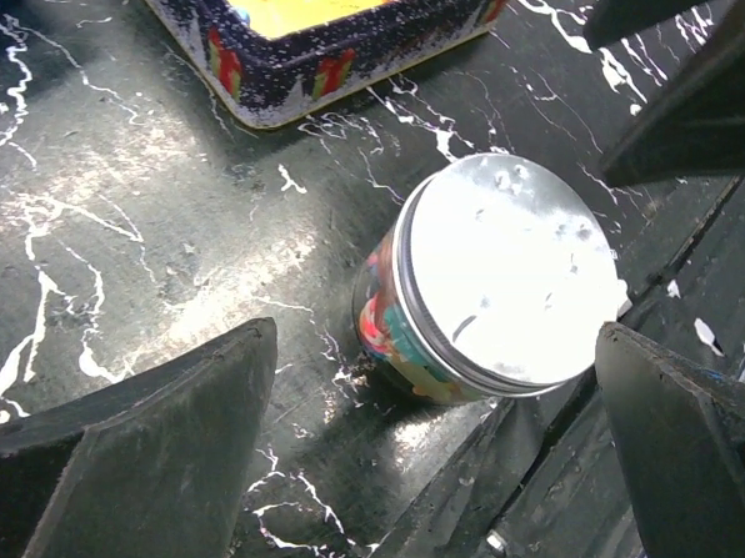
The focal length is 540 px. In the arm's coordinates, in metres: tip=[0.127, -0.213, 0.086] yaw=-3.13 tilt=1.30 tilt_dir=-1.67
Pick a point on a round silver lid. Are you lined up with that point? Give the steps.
Round silver lid: at (509, 249)
Spot straight below the gripper: (407, 351)
Offset right in the picture ≈ 0.030 m
Offset up in the picture ≈ 0.035 m
Picture right, in the arm's axes = (cos(yaw), sin(yaw)) = (cos(-3.13), sin(-3.13)) = (-1.000, -0.012)
Picture up, in the arm's axes = (-sin(yaw), cos(yaw)) = (0.012, -1.000)
Move = offset right × picture right + offset up × picture up = 0.030 × (-1.000, -0.012) + 0.035 × (0.012, -1.000) = (-0.030, -0.035) m
New position = tip + move = (0.127, -0.213) + (-0.030, -0.035) = (0.097, -0.248) m
Length of the move = √((-0.030)² + (-0.035)²) = 0.046 m
Lined up (within 0.02 m)? 0.046 ≥ 0.02, so no
